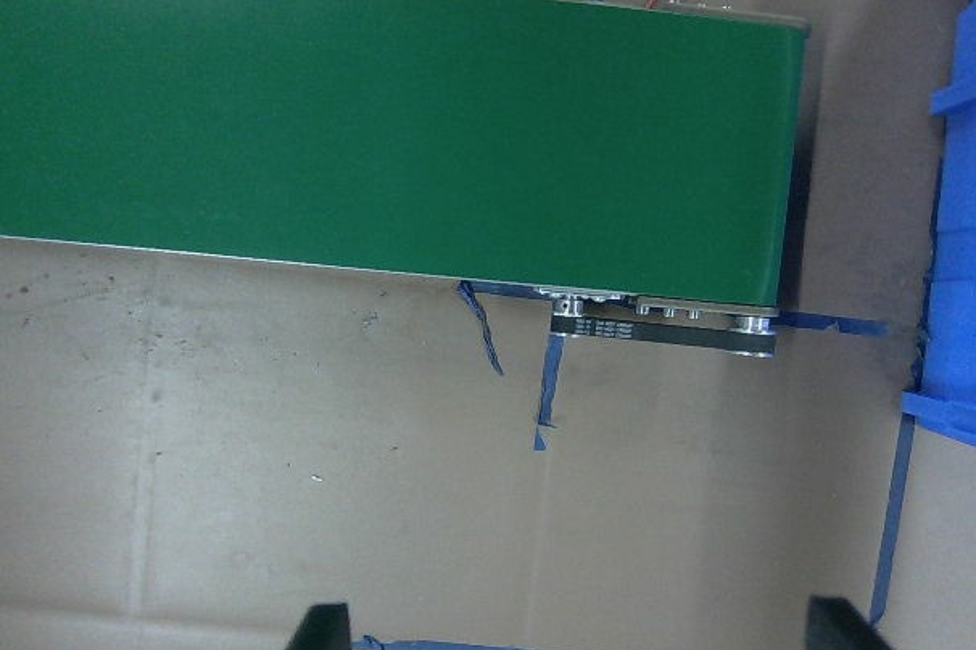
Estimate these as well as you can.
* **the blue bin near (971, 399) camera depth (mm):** 428
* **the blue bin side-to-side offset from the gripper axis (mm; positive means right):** 247
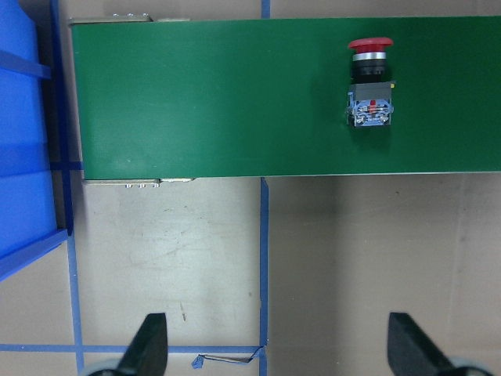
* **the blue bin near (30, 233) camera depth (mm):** 386
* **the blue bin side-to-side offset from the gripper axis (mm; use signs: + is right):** -251
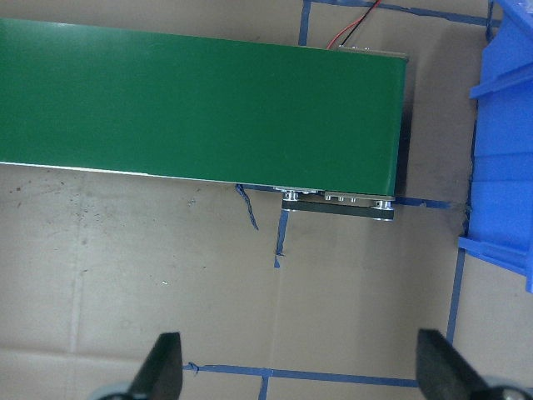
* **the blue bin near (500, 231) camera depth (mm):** 430
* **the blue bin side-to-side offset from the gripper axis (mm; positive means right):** 246
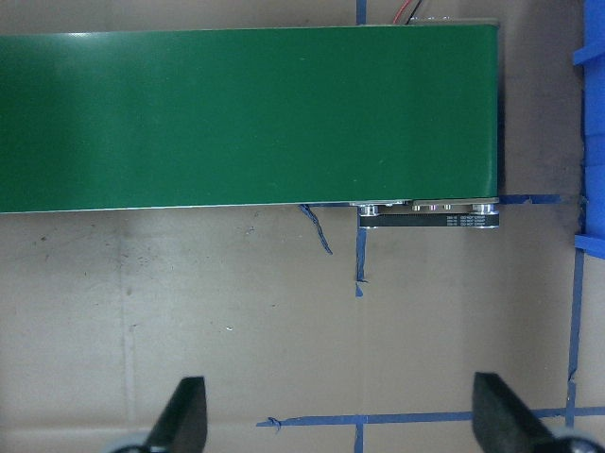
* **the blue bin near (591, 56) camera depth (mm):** 420
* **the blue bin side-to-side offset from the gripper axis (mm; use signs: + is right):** 263
